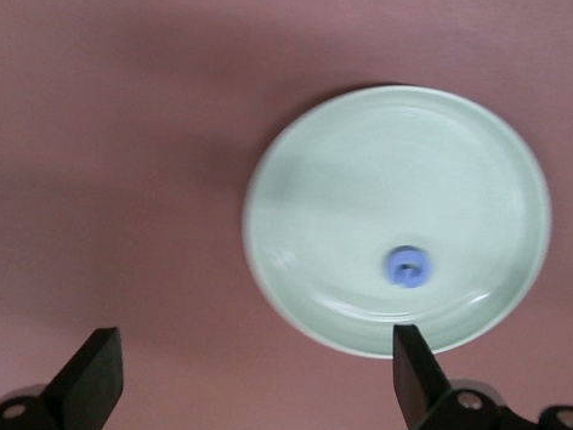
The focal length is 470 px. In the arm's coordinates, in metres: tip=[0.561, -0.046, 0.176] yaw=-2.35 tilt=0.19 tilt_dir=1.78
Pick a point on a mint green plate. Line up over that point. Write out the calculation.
Mint green plate: at (298, 173)
Going straight down, the gripper lands at: (295, 181)
Error right in the picture ≈ 0.001 m
Error up in the picture ≈ 0.006 m
Picture right, in the arm's axes = (cos(yaw), sin(yaw)) = (cos(-2.35), sin(-2.35)) = (-0.703, -0.711)
Picture up, in the arm's axes = (-sin(yaw), cos(yaw)) = (0.711, -0.703)
Move = error right × picture right + error up × picture up = 0.001 × (-0.703, -0.711) + 0.006 × (0.711, -0.703) = (0.004, -0.005) m
Goal = tip + move = (0.561, -0.046) + (0.004, -0.005) = (0.565, -0.051) m
Length of the move = √(0.004² + (-0.005)²) = 0.006 m
Lined up before the move (within 0.02 m)? 0.006 < 0.02, so yes
